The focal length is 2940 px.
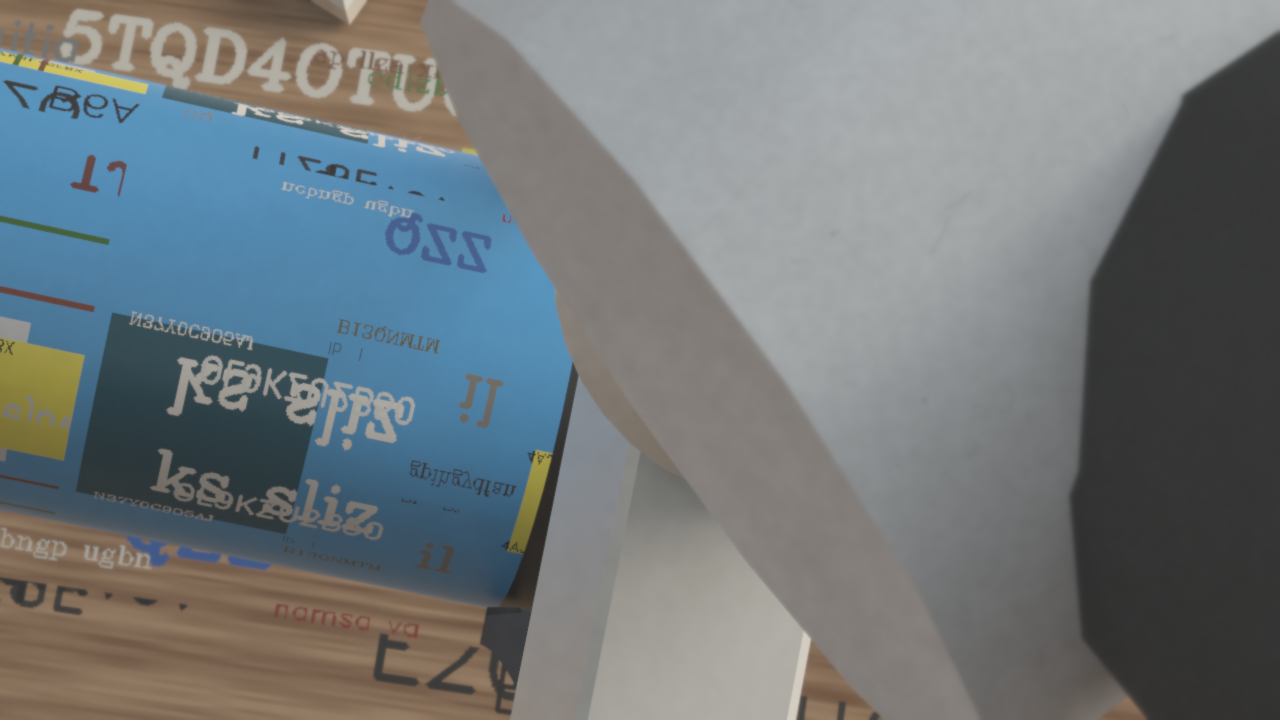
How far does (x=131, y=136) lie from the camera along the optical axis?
0.474 m

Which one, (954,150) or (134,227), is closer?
(954,150)

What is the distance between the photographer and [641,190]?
0.587 ft

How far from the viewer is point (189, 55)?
752 millimetres

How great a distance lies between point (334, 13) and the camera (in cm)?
75.1

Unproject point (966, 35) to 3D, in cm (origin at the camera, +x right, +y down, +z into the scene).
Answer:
(2.0, -2.0, 18.1)

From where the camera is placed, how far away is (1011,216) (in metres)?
0.178

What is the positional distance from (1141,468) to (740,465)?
0.138ft

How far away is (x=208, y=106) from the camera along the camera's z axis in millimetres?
488

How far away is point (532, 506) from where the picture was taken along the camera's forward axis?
0.478m

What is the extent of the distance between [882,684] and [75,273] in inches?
10.61

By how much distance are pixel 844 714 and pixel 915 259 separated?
0.544m

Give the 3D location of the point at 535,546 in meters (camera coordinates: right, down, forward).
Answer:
(-0.017, 0.031, 0.483)

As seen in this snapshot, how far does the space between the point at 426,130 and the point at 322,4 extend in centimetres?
4.2

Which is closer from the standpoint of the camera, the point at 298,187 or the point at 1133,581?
the point at 1133,581

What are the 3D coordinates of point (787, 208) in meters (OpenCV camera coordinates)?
(0.009, -0.009, 0.178)

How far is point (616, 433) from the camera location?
0.335m

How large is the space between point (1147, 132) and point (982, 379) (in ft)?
0.060

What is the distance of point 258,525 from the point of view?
0.482 m

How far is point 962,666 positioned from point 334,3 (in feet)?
1.888
